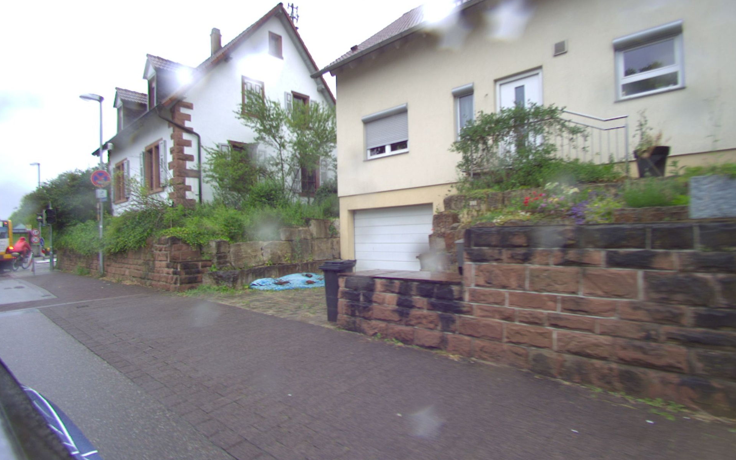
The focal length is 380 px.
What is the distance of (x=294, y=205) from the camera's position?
43.2 feet

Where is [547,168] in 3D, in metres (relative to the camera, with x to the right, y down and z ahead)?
(3.34, -1.11, 7.17)

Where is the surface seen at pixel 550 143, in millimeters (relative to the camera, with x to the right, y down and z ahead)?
(3328, -1528, 7060)

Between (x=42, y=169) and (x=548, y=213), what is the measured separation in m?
42.3

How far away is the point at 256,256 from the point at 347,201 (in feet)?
11.2

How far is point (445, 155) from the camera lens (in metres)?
9.94

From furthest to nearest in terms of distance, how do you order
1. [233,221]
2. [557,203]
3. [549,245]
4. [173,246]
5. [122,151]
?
[122,151], [233,221], [173,246], [557,203], [549,245]

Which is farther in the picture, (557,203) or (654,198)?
(557,203)

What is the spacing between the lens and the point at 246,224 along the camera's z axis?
11.0 m

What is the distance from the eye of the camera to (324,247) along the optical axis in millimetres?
12300

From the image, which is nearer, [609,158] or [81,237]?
[609,158]

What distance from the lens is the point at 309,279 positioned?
10.8 m

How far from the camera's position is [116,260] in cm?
1274

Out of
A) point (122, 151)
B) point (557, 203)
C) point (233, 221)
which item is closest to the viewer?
point (557, 203)

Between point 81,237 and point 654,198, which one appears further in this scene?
point 81,237

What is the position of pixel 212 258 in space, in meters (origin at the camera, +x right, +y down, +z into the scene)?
(-4.09, 0.72, 10.02)

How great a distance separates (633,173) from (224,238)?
901 cm

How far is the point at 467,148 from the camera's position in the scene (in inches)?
319

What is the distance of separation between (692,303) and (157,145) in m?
17.4

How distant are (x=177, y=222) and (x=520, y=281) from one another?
10.2 m

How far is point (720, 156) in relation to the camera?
21.3 feet

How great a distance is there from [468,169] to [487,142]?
2.18 feet

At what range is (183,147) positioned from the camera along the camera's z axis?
14592 millimetres
